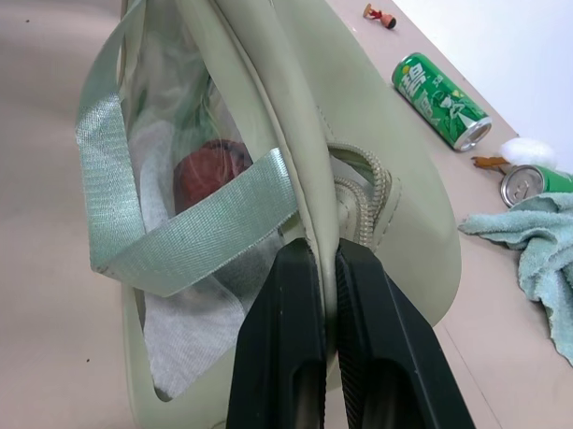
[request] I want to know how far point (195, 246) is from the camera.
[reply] approx. 104 mm
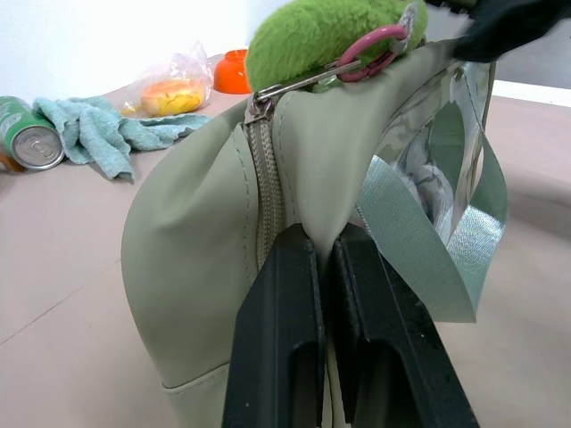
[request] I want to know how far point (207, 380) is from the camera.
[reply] approx. 109 mm
